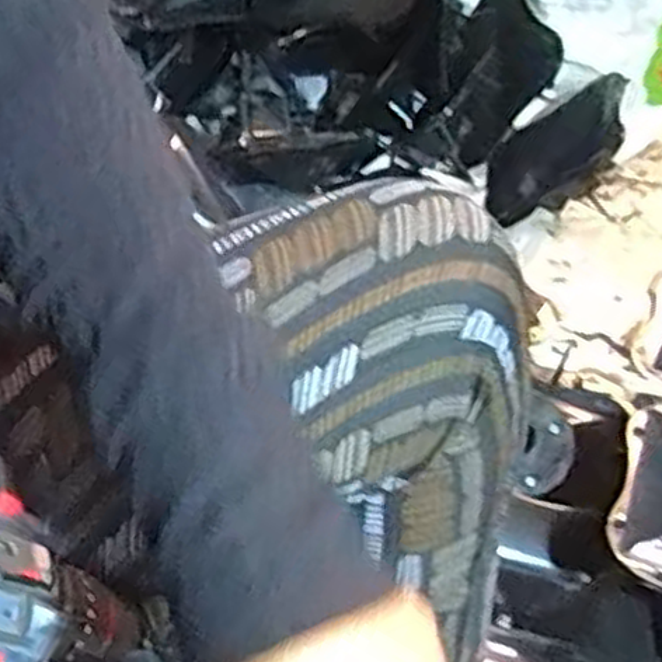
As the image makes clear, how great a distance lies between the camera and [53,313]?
321mm

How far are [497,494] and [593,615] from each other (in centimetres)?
32.8

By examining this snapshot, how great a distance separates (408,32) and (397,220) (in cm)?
73.8

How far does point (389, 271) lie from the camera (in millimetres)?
460

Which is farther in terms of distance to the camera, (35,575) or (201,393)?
(35,575)

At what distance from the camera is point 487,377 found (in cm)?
48.6

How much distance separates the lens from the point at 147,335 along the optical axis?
301 mm

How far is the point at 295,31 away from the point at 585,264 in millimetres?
438

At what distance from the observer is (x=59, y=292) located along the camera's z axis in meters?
0.319

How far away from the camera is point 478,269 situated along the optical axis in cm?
47.4

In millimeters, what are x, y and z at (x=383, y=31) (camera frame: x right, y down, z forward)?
(55, -340, 1165)

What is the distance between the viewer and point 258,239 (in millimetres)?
465

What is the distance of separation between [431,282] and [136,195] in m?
0.182

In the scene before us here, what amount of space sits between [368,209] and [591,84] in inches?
32.77

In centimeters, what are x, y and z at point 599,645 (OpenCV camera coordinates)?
(21.1, 25.1, 76.6)

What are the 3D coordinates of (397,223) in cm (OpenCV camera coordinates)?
(3.0, -5.0, 47.3)

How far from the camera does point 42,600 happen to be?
36.6 centimetres

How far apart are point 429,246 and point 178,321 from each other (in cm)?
18.8

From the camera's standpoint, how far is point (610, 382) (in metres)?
1.032
